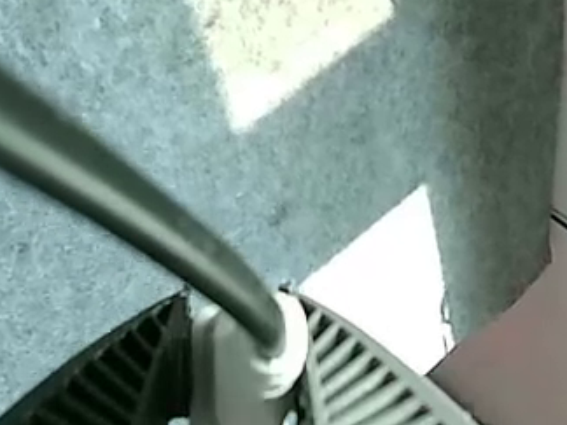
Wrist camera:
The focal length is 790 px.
[request] How far off is the small white two-prong plug at (242, 403) from whoever took this picture (centimeters)? Round it. Number only.
[reply] 12
[request] Checking: how far is the small white two-prong plug at (242, 403) from point (536, 137) (centimeters)? Round it. Number only.
[reply] 59
[request] Need depth of point (81, 107) from the camera. Use centimeters. Round it. Number only.
[reply] 33
[request] Which is nearest the camera out of point (147, 424) and point (46, 219)?
[reply] point (147, 424)
[request] Please tell me the depth of point (536, 137) as seen from the camera. Use centimeters. Round it. Number only.
[reply] 66
